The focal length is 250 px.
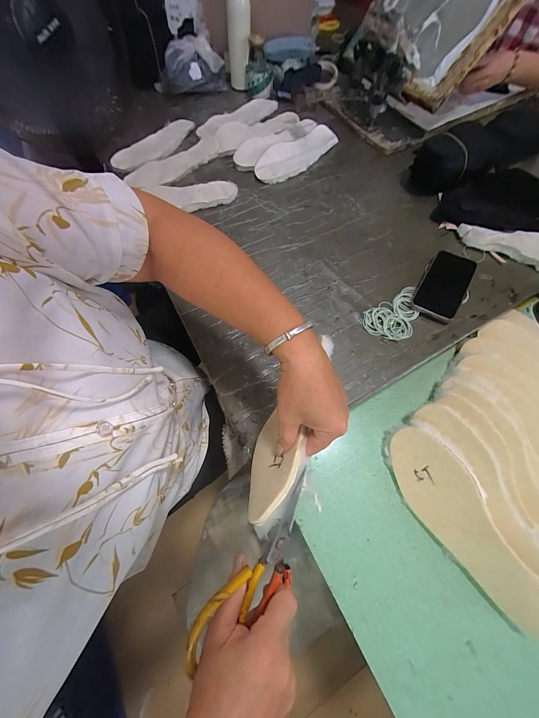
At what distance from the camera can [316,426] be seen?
0.793ft

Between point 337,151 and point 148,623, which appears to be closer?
point 337,151

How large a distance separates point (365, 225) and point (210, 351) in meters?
0.452

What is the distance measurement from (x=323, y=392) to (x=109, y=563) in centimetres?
22.1

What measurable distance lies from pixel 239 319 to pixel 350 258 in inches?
15.13

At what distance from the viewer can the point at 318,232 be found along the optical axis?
0.569m

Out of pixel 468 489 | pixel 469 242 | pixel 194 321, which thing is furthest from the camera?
pixel 469 242

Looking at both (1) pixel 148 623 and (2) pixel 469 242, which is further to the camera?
(1) pixel 148 623

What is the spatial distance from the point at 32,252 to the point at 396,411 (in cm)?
50.5

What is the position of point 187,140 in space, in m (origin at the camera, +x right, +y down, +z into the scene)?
(-0.239, -0.634, 0.736)

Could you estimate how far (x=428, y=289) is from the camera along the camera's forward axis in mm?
478

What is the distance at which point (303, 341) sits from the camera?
0.765 ft

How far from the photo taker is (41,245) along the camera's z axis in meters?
0.192

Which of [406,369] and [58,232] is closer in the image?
[58,232]

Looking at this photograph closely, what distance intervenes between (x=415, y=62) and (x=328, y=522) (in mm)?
1024

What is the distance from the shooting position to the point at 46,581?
0.161m

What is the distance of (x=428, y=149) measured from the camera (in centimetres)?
55.4

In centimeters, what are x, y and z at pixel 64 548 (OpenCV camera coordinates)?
(-13.8, 12.8, 17.1)

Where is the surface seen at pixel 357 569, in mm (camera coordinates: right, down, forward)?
(125, 299, 360)

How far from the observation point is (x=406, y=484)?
0.387m

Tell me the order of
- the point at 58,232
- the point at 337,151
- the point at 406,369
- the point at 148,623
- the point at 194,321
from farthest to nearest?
1. the point at 148,623
2. the point at 337,151
3. the point at 194,321
4. the point at 406,369
5. the point at 58,232

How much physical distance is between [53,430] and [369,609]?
1.437 feet

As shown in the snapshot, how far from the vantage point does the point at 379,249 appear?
1.759 feet
